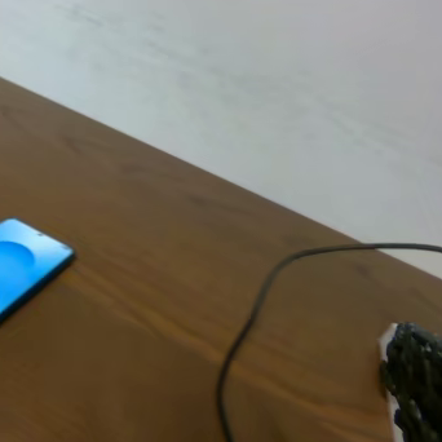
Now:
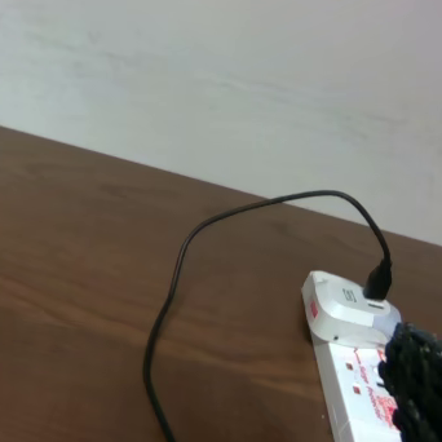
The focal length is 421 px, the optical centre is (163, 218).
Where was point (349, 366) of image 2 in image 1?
hidden
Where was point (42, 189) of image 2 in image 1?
[132, 190]
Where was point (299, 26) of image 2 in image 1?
[420, 69]
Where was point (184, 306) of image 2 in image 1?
[259, 333]
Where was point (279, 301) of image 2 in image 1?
[356, 348]
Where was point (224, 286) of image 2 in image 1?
[300, 320]
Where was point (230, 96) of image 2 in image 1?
[333, 129]
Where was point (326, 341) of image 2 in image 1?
hidden
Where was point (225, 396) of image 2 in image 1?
[294, 434]
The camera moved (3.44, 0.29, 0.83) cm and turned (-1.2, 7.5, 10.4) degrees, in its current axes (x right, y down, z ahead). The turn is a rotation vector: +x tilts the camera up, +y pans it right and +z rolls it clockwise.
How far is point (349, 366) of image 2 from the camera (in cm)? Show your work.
Match in image 1: hidden, so can't triangulate
Depth ≈ 31.7 cm
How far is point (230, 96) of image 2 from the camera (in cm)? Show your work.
Match in image 1: (333, 129)
Lens distortion: small
Without the rotation = (333, 129) rotated by (1.2, -7.5, -10.4) degrees = (254, 100)
Disparity in x = 254 − 230 = 24 px
Pixels from centre = 254 − 163 = 91 px
Depth = (focal length × move right − pixels from centre × move ahead) ÷ disparity = (421 × 3.44 − 91 × 0.83) ÷ 24 = (1448.24 − 75.53) ÷ 24 = 1372.71 ÷ 24 = 57.2 cm
